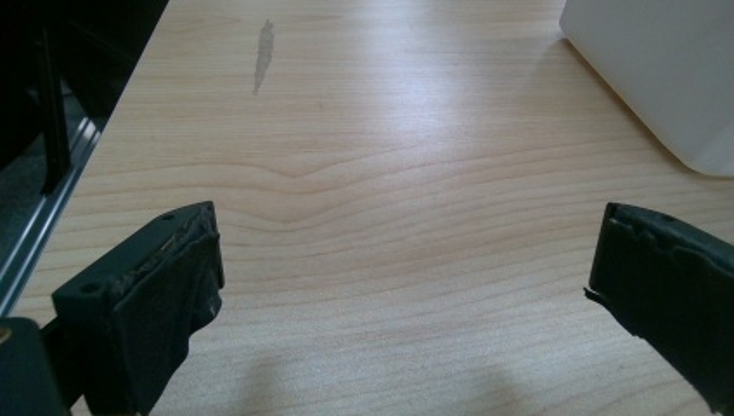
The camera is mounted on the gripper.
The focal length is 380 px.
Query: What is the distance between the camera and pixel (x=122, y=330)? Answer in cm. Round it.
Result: Estimated at 6 centimeters.
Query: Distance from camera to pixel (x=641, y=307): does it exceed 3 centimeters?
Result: Yes.
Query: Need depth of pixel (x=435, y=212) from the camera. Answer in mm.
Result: 153 millimeters.
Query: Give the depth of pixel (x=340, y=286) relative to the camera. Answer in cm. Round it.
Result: Pixel (x=340, y=286) sits about 13 centimeters away.
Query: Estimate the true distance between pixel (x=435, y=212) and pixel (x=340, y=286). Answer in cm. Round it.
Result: Straight line: 5 centimeters.
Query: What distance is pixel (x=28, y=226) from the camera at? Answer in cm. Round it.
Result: That's 95 centimeters.
